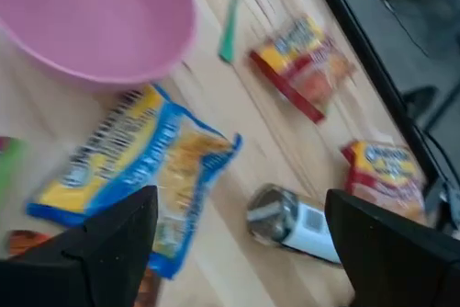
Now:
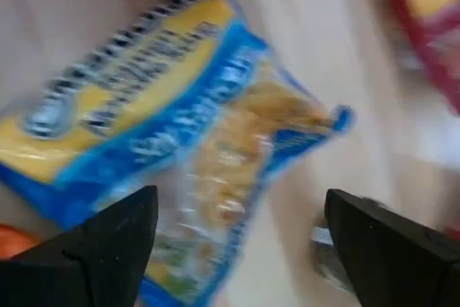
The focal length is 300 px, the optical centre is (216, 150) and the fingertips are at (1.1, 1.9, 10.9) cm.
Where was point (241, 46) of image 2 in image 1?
[169, 116]
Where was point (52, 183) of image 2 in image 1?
[82, 211]
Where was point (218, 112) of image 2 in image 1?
[165, 153]
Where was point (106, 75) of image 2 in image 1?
[103, 147]
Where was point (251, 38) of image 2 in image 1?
[174, 110]
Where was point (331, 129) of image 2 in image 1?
[232, 148]
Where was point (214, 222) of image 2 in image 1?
[176, 210]
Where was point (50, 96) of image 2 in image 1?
[75, 164]
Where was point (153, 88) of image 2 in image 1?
[128, 148]
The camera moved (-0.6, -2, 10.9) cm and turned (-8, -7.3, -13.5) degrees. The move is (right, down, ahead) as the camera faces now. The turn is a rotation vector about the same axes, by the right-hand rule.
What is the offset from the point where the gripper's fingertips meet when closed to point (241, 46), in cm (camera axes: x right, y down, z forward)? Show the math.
Same point in image 1: (169, 116)
Lens distortion: small
With the camera's turn undone = (169, 116) rotated by (8, 7.3, 13.5) degrees = (221, 68)
Shift in y = 68 - 46 = 22 px
Pixels from centre = 68 - 150 = -82 px
Depth = (focal length * move down - pixels from centre * move ahead) / shift = (300 * (-2) - (-82) * 10.9) / 22 = (-600 - (-893.8)) / 22 = 293.8 / 22 = 13.4 cm
Right of the camera = (x - centre x) * depth / focal length = (241 - 216) * 13.4 / 300 = 1.1 cm
Down from the camera = (y - centre y) * depth / focal length = (46 - 150) * 13.4 / 300 = -4.6 cm
Offset = (right, down, depth) - fingertips = (1.1, -4.6, 13.4) - (1.1, 1.9, 10.9) = (0.0, -6.5, 2.5) cm
Between the fingers? no
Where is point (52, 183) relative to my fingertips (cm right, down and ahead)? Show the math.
Same point in image 1: (82, 211)
Lens distortion: small
With the camera's turn undone = (82, 211) rotated by (8, 7.3, 13.5) degrees = (122, 140)
Shift in x = 122 - 52 = 70 px
Pixels from centre = 122 - 216 = -94 px
Depth = (focal length * move right - pixels from centre * move ahead) / shift = (300 * (-0.6) - (-94) * 10.9) / 70 = (-180 - (-1024.6)) / 70 = 844.6 / 70 = 12.1 cm
Right of the camera = (x - centre x) * depth / focal length = (52 - 216) * 12.1 / 300 = -6.6 cm
Down from the camera = (y - centre y) * depth / focal length = (183 - 150) * 12.1 / 300 = 1.3 cm
Offset = (right, down, depth) - fingertips = (-6.6, 1.3, 12.1) - (1.1, 1.9, 10.9) = (-7.7, -0.6, 1.2) cm
Between the fingers? no
